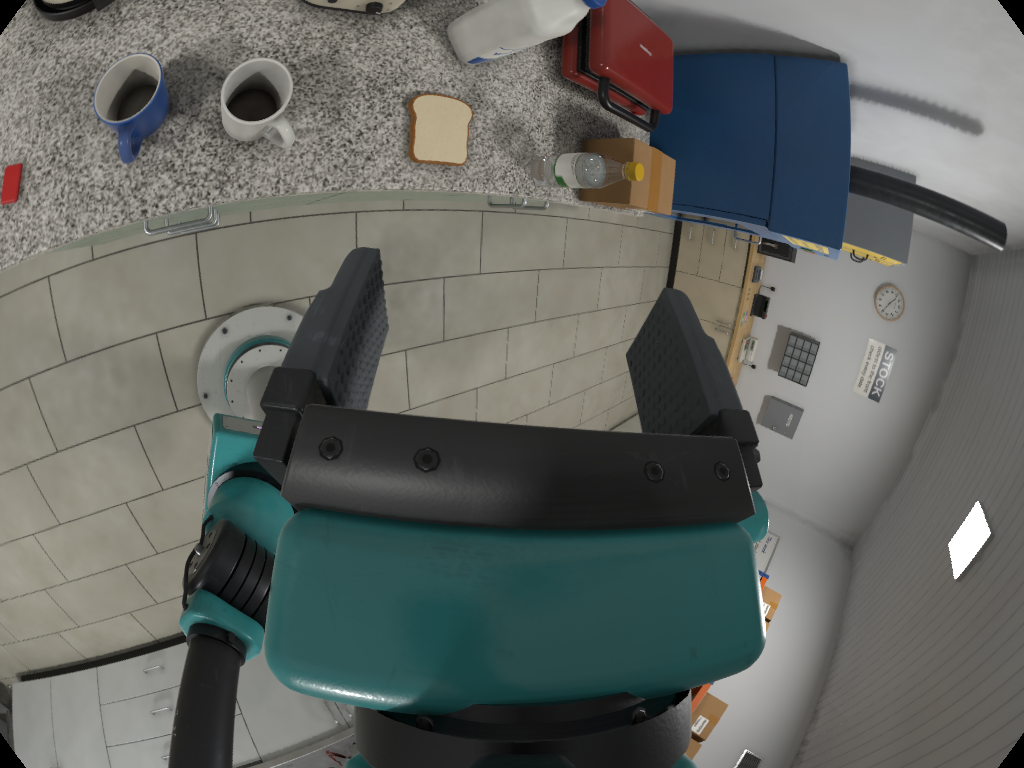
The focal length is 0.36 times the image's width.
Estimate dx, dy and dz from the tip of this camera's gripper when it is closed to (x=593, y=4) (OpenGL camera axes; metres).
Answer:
(0.098, 0.439, -0.152)

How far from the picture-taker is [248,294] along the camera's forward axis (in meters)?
1.04

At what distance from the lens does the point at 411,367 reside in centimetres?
164.1

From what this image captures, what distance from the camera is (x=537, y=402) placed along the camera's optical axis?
236.9 centimetres

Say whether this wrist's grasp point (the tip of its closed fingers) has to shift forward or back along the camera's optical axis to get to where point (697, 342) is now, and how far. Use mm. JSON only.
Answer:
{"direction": "back", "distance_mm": 25}

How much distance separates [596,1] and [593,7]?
13mm

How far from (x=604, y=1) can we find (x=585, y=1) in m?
0.03

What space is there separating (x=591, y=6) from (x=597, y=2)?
1.1 centimetres

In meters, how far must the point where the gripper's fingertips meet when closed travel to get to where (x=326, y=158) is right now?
0.45

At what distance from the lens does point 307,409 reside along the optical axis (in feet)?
0.21

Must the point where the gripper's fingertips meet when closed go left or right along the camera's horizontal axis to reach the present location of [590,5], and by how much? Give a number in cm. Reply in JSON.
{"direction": "right", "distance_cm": 9.4}

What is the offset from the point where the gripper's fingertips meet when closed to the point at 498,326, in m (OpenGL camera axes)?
(-0.072, 0.269, -1.781)

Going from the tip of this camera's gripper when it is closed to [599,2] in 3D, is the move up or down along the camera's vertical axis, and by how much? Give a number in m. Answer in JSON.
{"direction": "up", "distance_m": 0.444}

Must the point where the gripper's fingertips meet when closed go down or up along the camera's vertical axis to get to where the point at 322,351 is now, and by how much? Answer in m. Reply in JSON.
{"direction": "down", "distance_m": 0.020}

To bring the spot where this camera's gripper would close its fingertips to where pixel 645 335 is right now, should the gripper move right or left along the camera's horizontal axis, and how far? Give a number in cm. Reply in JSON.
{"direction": "right", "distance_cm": 4.6}

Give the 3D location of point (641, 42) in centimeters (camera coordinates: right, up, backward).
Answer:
(26.7, 70.3, -50.7)

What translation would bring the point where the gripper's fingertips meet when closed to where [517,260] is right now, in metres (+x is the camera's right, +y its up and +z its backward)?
(0.025, 0.601, -1.701)

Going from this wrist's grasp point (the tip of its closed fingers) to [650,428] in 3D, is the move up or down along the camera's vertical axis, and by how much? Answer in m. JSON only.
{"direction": "down", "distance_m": 0.043}

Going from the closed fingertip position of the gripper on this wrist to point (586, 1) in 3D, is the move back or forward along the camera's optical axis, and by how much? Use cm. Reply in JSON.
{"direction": "forward", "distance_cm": 15.0}

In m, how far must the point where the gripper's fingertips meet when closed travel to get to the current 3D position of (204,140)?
0.47
